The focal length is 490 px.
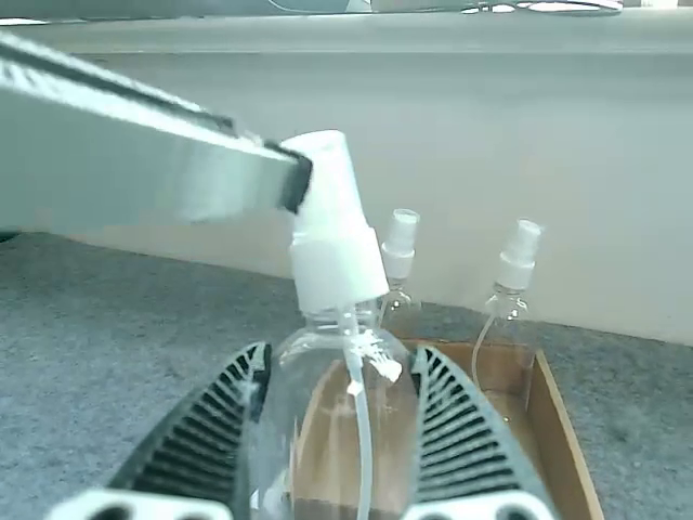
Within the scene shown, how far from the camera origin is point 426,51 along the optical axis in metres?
0.414

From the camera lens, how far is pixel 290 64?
474 mm

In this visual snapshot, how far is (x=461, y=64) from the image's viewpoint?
0.419 meters

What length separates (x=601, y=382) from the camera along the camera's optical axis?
1.262 ft

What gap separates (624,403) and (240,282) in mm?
389

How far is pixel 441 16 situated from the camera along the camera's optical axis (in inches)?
15.31

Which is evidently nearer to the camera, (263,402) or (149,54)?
(263,402)

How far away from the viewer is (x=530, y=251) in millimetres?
295

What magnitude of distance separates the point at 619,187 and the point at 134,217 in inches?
16.49

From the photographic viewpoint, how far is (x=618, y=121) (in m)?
0.393

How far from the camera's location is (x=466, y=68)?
419mm

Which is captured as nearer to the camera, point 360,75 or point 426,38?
point 426,38

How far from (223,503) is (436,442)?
4.0 cm

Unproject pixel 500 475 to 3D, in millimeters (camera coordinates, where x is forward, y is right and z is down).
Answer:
(83, 24, 36)

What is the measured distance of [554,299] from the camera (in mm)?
462

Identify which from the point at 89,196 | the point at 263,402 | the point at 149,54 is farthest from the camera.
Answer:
the point at 149,54

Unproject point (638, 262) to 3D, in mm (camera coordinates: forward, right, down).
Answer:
(425, 242, 2)

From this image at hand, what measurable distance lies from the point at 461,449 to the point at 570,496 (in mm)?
207

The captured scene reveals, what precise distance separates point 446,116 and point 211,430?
1.304 ft

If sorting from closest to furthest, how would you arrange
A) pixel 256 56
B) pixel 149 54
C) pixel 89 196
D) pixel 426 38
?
pixel 89 196 → pixel 426 38 → pixel 256 56 → pixel 149 54

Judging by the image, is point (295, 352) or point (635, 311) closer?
point (295, 352)

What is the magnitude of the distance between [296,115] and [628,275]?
345mm

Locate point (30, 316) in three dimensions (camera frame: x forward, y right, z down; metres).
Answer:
(0.485, -0.325, 0.056)
